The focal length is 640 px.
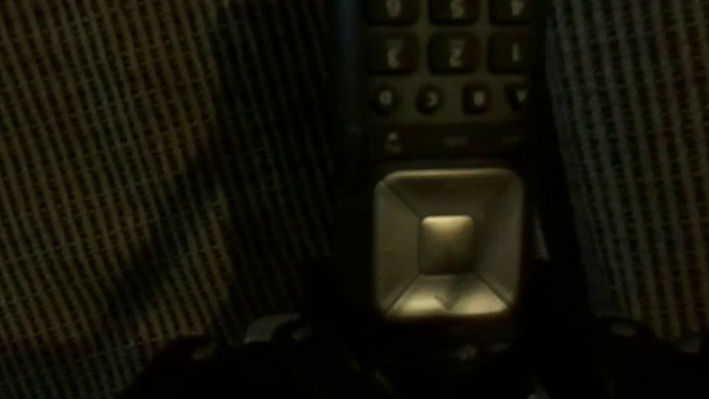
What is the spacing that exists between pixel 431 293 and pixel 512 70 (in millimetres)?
50

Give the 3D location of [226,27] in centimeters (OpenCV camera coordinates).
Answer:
(-4.3, -5.8, 21.6)

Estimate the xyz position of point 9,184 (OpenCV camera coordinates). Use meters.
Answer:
(-0.125, -0.005, 0.224)

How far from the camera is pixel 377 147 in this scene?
0.448 ft

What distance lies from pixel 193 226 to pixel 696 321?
16.7 centimetres

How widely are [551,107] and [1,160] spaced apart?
0.628 ft

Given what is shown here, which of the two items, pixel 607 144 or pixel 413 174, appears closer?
pixel 413 174

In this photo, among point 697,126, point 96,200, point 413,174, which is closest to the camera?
point 413,174

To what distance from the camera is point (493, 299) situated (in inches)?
5.65

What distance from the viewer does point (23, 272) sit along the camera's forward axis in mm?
229

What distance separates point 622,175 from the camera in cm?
21.2

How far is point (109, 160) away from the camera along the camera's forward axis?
223 mm

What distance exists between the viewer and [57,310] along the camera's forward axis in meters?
0.232

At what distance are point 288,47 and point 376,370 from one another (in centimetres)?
12.0

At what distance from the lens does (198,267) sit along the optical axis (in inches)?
8.94

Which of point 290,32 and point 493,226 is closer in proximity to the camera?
point 493,226

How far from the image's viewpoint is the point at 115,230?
0.225 metres

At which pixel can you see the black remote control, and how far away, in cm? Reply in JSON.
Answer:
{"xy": [451, 139], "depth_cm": 13.8}
